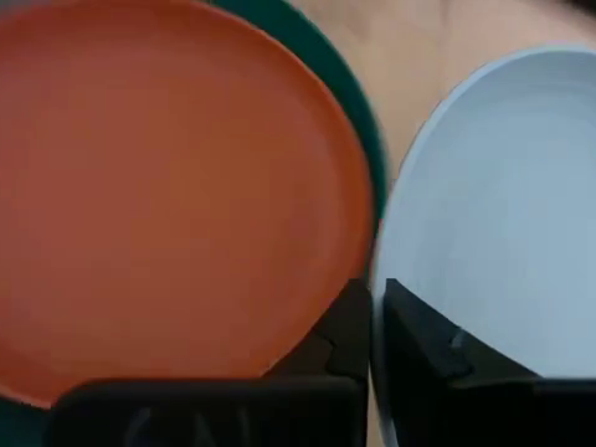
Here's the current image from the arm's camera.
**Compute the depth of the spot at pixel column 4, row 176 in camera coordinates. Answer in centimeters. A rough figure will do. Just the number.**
17

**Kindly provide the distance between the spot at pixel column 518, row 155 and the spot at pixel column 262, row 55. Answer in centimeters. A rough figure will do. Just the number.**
13

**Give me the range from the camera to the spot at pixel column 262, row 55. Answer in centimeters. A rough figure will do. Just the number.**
21

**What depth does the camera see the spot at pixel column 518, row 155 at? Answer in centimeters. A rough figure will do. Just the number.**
14

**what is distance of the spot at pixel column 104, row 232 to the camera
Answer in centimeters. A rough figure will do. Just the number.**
18

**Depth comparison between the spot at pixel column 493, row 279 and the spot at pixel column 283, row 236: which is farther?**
spot at pixel column 283, row 236

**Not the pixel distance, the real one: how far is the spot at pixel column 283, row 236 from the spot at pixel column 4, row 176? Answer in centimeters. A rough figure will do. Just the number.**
12

